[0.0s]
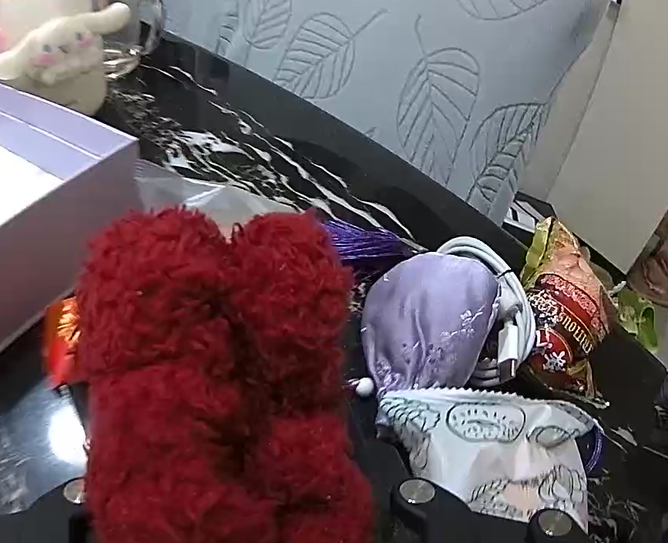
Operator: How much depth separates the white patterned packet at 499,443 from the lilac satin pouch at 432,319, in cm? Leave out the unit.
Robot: 3.6
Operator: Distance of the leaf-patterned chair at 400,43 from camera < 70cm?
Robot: yes
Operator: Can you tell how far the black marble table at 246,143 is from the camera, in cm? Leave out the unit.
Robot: 32.0
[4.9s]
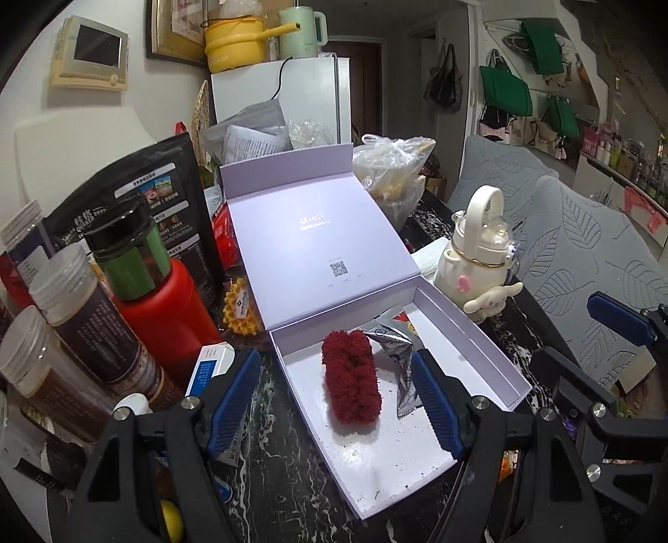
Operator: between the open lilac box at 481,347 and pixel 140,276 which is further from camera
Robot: open lilac box at 481,347
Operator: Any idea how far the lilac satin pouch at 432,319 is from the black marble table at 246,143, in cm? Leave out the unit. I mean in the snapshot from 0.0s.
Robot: 20.7
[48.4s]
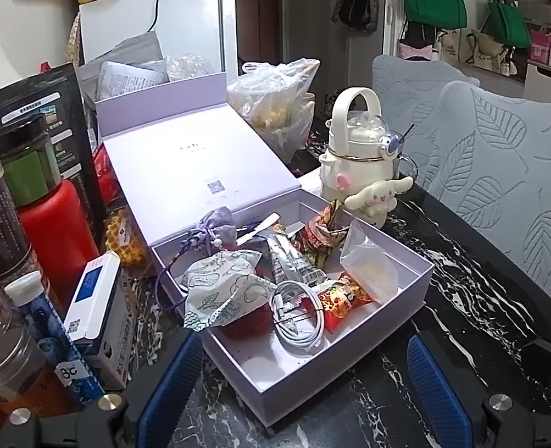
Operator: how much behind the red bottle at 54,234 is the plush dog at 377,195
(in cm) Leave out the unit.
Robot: 11.2
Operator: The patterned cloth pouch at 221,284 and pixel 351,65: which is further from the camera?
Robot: pixel 351,65
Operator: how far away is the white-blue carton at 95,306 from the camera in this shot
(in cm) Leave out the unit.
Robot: 26.1
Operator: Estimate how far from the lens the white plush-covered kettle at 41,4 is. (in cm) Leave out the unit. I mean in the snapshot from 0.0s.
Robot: 22.3
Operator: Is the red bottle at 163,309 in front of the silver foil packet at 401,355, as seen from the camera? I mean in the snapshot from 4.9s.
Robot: yes
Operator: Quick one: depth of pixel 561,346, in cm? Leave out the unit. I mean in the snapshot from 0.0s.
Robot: 18.3
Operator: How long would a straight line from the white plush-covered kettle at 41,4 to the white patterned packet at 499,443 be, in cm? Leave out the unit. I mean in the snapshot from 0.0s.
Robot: 33.6
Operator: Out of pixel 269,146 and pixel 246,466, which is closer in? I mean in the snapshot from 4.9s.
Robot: pixel 246,466
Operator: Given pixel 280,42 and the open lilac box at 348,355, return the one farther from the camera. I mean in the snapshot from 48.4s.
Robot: pixel 280,42
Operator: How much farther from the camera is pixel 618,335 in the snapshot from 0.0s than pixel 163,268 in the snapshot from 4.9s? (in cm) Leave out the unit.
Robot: 5.3
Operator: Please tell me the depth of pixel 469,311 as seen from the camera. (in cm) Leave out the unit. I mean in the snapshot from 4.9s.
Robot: 27.4
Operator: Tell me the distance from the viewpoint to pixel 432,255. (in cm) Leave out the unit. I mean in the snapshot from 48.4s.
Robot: 42.2
